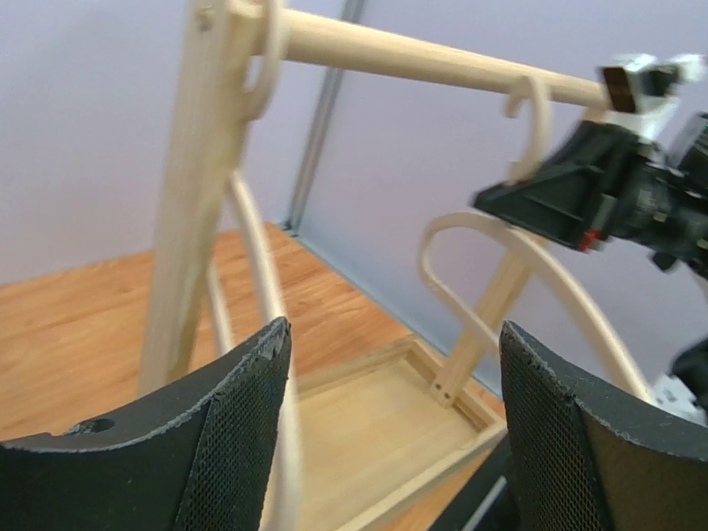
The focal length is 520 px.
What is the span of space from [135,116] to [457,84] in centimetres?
61.7

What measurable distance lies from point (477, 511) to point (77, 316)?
2.205 feet

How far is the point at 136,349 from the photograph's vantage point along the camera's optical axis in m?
0.805

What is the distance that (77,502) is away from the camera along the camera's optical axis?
0.181ft

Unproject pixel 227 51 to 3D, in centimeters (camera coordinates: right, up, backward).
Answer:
(-6.2, 10.6, -25.9)

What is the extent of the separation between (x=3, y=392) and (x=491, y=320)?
669 mm

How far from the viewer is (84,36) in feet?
2.331

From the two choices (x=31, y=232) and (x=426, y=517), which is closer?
(x=426, y=517)

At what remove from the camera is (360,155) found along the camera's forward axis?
1115 mm

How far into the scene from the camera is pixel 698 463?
0.047 meters

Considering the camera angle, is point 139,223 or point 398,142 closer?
point 139,223

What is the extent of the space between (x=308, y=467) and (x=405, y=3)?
0.827m

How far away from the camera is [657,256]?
441 millimetres

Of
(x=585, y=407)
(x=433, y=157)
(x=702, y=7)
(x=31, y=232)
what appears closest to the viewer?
(x=585, y=407)

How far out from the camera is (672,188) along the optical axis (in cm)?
40.6

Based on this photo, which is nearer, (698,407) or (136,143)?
(698,407)

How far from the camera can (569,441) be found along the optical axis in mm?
82

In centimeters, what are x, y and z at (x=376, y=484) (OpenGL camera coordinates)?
(3.4, -30.8, -72.1)

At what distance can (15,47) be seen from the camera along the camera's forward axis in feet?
2.174

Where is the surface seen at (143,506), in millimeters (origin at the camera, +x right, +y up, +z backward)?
(-25, -29, -65)

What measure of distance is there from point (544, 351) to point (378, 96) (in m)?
1.003

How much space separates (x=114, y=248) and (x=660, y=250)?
868 mm

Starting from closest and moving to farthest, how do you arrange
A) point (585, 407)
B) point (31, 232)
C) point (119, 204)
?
1. point (585, 407)
2. point (31, 232)
3. point (119, 204)
